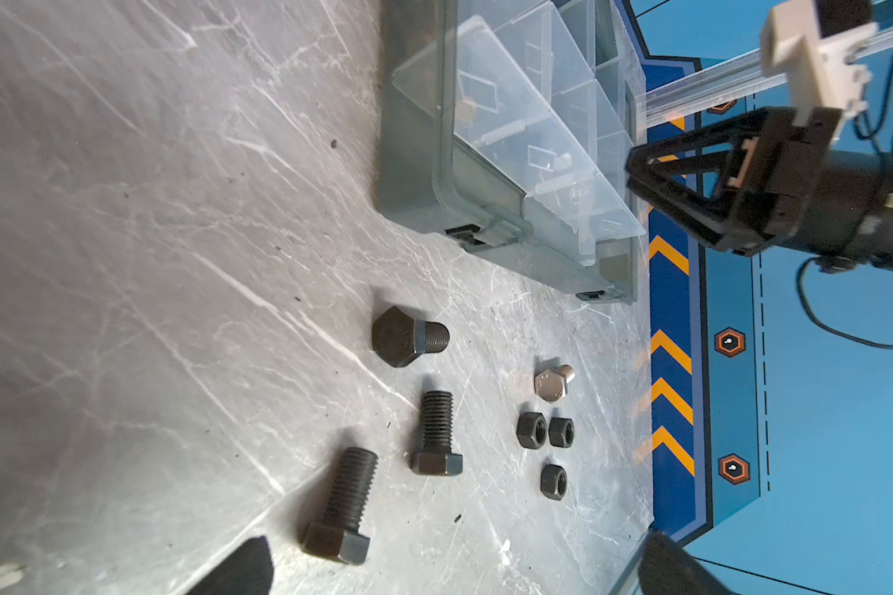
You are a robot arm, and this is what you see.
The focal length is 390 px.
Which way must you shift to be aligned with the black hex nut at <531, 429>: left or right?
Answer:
Right, no doubt.
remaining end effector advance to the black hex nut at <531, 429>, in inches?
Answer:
6.7 in ahead.
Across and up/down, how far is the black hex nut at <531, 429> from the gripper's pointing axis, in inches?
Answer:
Move the gripper 2.3 in right and 3.9 in down.
